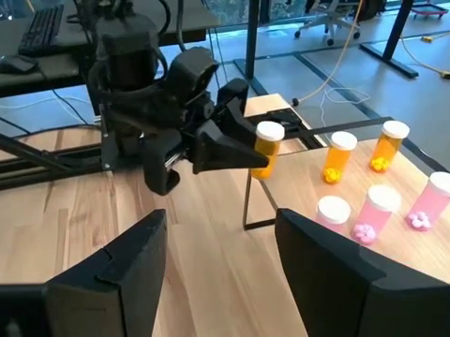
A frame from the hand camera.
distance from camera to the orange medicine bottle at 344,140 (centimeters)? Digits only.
33.2
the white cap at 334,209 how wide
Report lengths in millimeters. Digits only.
26
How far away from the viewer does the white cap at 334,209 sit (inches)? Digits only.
10.3
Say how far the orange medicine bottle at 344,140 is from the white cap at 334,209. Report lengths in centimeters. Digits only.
10.5
